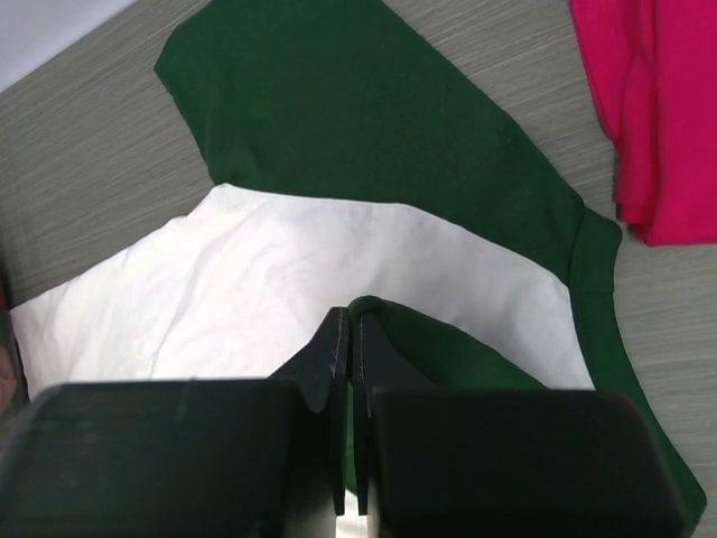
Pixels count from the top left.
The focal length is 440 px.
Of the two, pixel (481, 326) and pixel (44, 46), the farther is pixel (44, 46).
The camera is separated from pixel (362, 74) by 33.8 centimetres.
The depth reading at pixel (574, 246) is 28.2 centimetres.
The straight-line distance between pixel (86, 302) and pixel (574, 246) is 48.8 centimetres.
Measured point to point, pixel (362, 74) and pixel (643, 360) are 28.1 centimetres apart.
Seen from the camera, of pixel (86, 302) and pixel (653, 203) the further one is pixel (86, 302).
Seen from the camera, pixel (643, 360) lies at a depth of 27.4 centimetres.
